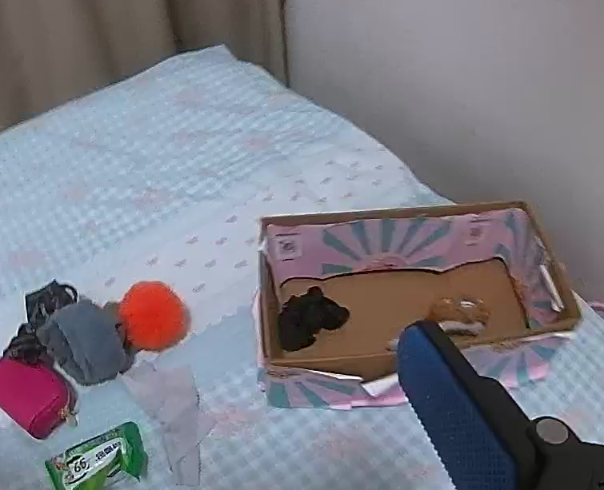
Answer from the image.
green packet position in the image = x=96, y=464
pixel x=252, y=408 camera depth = 0.484 m
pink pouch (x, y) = x=26, y=392
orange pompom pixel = x=154, y=315
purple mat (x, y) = not in this picture
